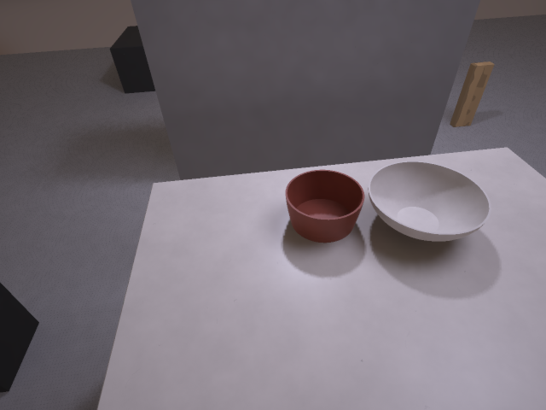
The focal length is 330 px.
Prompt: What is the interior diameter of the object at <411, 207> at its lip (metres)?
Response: ~0.197 metres

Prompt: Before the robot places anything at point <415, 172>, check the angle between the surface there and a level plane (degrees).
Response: ~60°

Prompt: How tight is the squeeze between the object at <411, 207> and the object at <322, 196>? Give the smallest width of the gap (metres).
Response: ~0.008 metres

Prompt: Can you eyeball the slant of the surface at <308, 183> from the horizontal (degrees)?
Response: ~82°

